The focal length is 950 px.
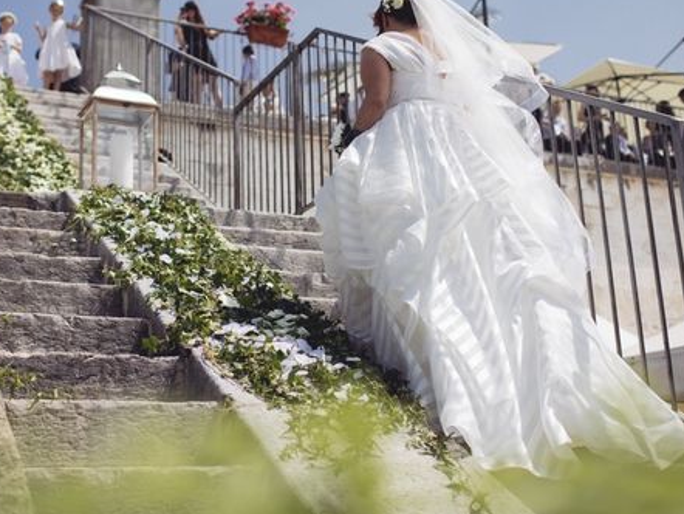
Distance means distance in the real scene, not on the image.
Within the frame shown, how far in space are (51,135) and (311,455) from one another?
8990 mm

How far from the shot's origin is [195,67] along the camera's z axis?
11820 millimetres

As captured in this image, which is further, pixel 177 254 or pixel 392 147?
pixel 177 254

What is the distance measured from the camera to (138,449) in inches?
128

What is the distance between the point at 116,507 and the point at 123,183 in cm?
526

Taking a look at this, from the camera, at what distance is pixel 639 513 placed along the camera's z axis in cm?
285

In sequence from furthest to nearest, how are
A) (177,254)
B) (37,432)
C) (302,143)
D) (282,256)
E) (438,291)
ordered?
(302,143), (282,256), (177,254), (438,291), (37,432)

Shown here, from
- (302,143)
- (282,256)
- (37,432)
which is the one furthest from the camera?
(302,143)

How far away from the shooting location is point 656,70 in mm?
16281

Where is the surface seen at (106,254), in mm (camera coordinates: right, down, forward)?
(-1297, -13, 5159)

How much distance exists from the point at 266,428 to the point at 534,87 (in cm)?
238

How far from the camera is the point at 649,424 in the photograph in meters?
3.52

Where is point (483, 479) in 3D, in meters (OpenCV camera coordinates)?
(0.45, 0.71, 3.06)

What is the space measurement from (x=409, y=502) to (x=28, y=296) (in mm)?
2444

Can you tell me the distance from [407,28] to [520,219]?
49.3 inches

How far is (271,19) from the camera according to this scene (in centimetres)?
1492

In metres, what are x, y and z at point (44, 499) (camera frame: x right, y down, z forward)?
(-0.81, 0.66, 2.56)

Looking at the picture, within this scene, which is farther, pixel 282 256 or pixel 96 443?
pixel 282 256

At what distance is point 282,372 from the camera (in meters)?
3.67

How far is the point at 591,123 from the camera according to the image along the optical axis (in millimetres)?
4518

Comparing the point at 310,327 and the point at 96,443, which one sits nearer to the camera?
the point at 96,443

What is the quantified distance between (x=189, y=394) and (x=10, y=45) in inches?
484

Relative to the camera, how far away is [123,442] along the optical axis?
3262 mm
